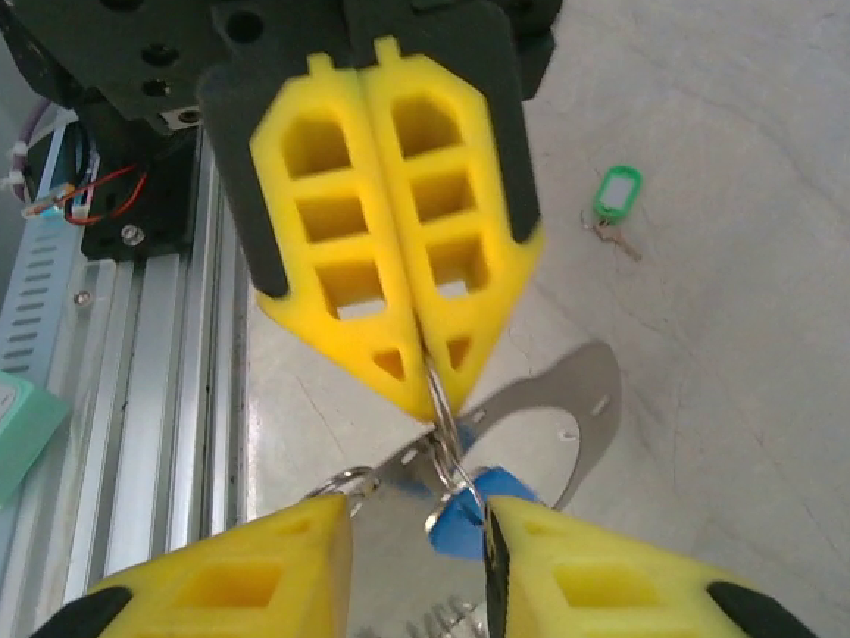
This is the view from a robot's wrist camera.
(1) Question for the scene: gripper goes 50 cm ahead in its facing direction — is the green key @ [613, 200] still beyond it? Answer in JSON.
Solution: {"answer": false}
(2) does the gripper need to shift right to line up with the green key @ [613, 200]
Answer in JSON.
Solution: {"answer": true}
